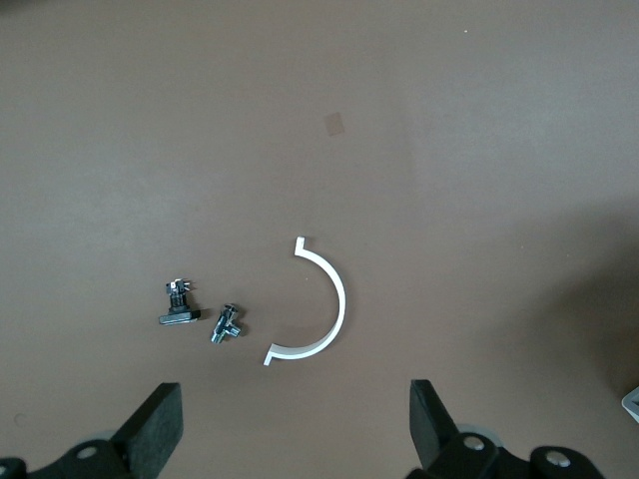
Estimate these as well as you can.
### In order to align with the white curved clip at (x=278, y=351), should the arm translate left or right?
left

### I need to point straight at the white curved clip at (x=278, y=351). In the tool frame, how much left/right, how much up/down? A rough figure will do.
6 cm to the left; 13 cm down

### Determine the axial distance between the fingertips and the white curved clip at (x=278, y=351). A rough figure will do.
~40 cm

